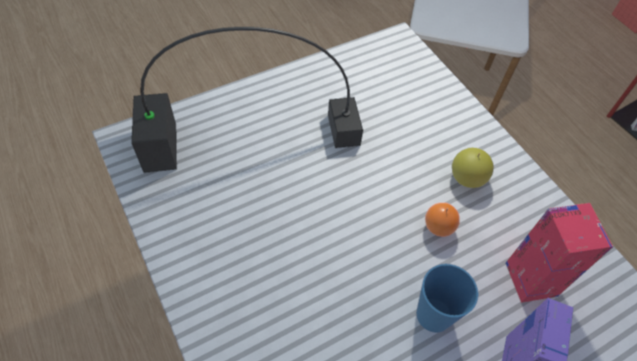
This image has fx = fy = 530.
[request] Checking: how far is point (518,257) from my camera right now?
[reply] 92.4 cm
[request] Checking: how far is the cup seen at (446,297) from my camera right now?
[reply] 90.9 cm
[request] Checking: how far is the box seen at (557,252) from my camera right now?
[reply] 80.0 cm
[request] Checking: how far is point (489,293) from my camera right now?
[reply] 94.3 cm
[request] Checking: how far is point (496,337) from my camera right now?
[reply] 89.9 cm
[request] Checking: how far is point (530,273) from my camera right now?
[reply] 88.8 cm
